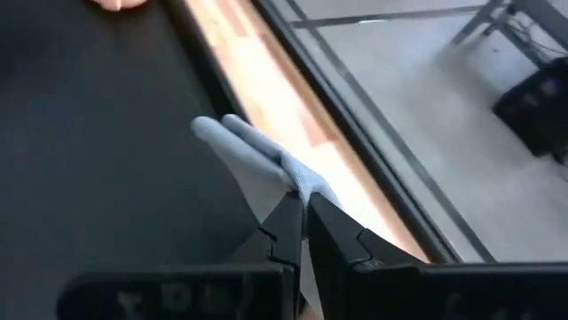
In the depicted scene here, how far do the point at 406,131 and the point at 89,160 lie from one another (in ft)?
5.97

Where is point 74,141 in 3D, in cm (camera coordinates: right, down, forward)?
(-17.0, -1.4, 23.4)

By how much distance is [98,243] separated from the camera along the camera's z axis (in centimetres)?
21.1

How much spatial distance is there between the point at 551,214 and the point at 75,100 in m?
2.53

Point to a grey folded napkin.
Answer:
(248,156)

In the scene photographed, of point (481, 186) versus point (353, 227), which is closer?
point (353, 227)

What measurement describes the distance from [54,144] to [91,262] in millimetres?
100

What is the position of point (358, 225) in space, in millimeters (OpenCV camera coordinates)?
(21, 18, 77)

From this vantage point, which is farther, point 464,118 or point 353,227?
point 464,118

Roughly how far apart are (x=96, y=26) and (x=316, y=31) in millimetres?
1913

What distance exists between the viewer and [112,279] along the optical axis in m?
0.04

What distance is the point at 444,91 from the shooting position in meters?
2.16

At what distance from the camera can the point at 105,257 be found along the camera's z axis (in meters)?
0.21

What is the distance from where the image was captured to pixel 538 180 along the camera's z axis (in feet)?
6.51

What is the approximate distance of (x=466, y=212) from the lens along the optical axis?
5.344 feet

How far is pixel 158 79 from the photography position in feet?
0.94

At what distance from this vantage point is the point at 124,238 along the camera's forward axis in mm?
217

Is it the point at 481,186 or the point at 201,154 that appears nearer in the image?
the point at 201,154
